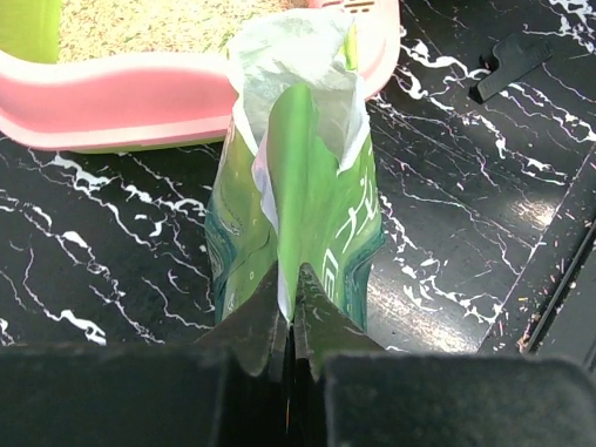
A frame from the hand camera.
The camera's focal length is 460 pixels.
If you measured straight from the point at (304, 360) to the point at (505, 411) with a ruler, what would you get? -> 1.8 inches.
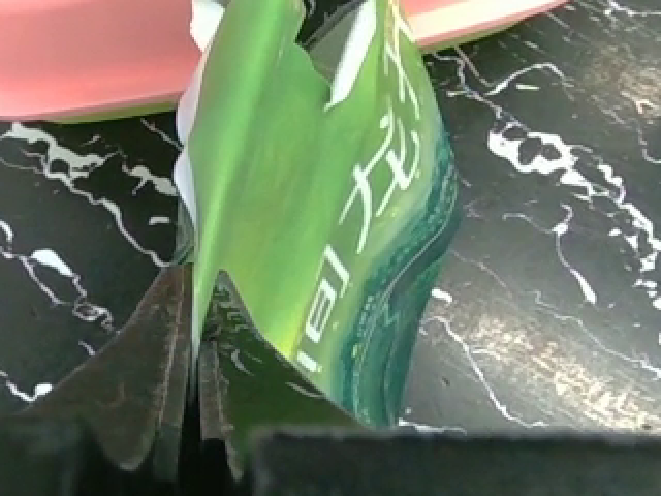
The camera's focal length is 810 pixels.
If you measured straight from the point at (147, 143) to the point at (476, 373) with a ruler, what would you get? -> 8.3 inches.
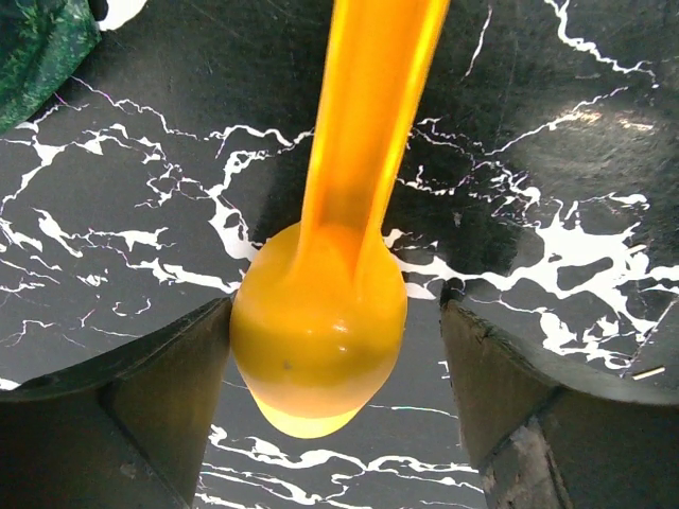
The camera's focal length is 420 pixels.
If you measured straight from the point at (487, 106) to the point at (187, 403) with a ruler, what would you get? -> 4.4 inches.
